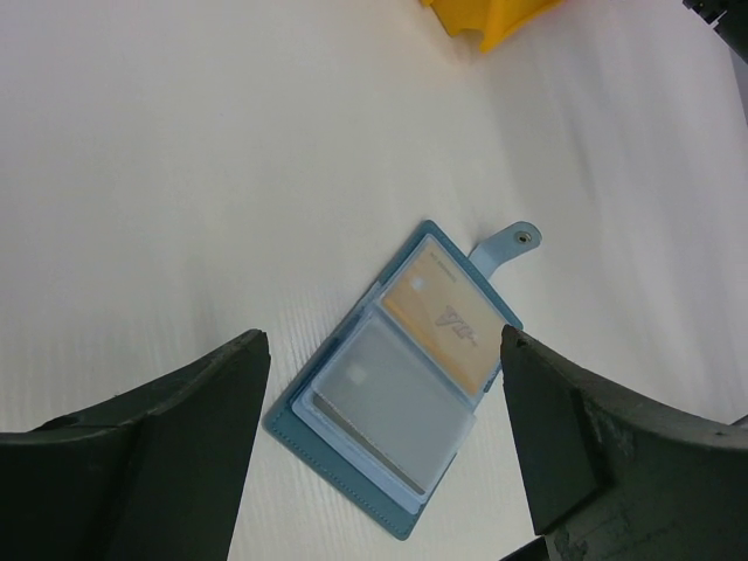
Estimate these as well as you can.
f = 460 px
if the gripper shifts left, is it moving toward the yellow bin @ (497,18)? no
Toward the yellow bin @ (497,18) in the image: is the tan-yellow card moved up or down? up
To line up with the gripper, should the tan-yellow card travel right or left across the picture? left
